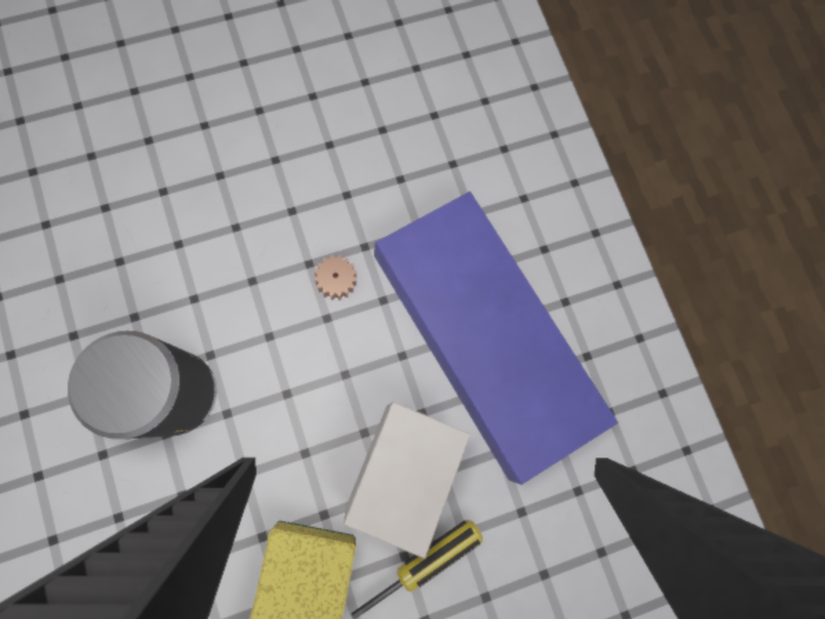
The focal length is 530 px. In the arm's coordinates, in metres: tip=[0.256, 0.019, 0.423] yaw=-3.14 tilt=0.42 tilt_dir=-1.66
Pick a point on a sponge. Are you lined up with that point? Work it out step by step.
Sponge: at (300, 594)
Going straight down, the gripper lands at: (371, 434)
Error right in the image ≈ -0.054 m
Error up in the image ≈ -0.120 m
Image right, in the arm's axes = (cos(yaw), sin(yaw)) = (cos(-3.14), sin(-3.14)) = (-1.000, -0.002)
Image up, in the arm's axes = (-sin(yaw), cos(yaw)) = (0.002, -1.000)
Move = error right × image right + error up × image up = -0.054 × (-1.000, -0.002) + (-0.120) × (0.002, -1.000) = (0.054, 0.120) m
New position = tip + move = (0.256, 0.019) + (0.054, 0.120) = (0.310, 0.139) m
Length of the move = √(0.054² + 0.120²) = 0.132 m
Lined up (within 0.02 m)? 0.132 ≥ 0.02, so no
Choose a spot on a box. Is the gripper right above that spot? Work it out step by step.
Box: at (406, 479)
Going straight down, the gripper lands at: (371, 434)
Error right in the image ≈ 0.024 m
Error up in the image ≈ -0.030 m
Image right, in the arm's axes = (cos(yaw), sin(yaw)) = (cos(-3.14), sin(-3.14)) = (-1.000, -0.002)
Image up, in the arm's axes = (-sin(yaw), cos(yaw)) = (0.002, -1.000)
Move = error right × image right + error up × image up = 0.024 × (-1.000, -0.002) + (-0.030) × (0.002, -1.000) = (-0.024, 0.030) m
New position = tip + move = (0.256, 0.019) + (-0.024, 0.030) = (0.232, 0.049) m
Length of the move = √((-0.024)² + 0.030²) = 0.038 m
Lined up (within 0.02 m)? 0.038 ≥ 0.02, so no
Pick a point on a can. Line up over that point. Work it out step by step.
Can: at (140, 388)
Going straight down, the gripper lands at: (371, 434)
Error right in the image ≈ -0.159 m
Error up in the image ≈ 0.032 m
Image right, in the arm's axes = (cos(yaw), sin(yaw)) = (cos(-3.14), sin(-3.14)) = (-1.000, -0.002)
Image up, in the arm's axes = (-sin(yaw), cos(yaw)) = (0.002, -1.000)
Move = error right × image right + error up × image up = -0.159 × (-1.000, -0.002) + 0.032 × (0.002, -1.000) = (0.159, -0.032) m
New position = tip + move = (0.256, 0.019) + (0.159, -0.032) = (0.415, -0.013) m
Length of the move = √(0.159² + (-0.032)²) = 0.162 m
Lined up before the move (within 0.02 m)? 0.162 ≥ 0.02, so no
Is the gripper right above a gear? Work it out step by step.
Gear: at (335, 277)
Going straight down, the gripper lands at: (371, 434)
Error right in the image ≈ -0.034 m
Error up in the image ≈ 0.142 m
Image right, in the arm's axes = (cos(yaw), sin(yaw)) = (cos(-3.14), sin(-3.14)) = (-1.000, -0.002)
Image up, in the arm's axes = (-sin(yaw), cos(yaw)) = (0.002, -1.000)
Move = error right × image right + error up × image up = -0.034 × (-1.000, -0.002) + 0.142 × (0.002, -1.000) = (0.034, -0.142) m
New position = tip + move = (0.256, 0.019) + (0.034, -0.142) = (0.290, -0.123) m
Length of the move = √(0.034² + (-0.142)²) = 0.146 m
Lined up (within 0.02 m)? 0.146 ≥ 0.02, so no
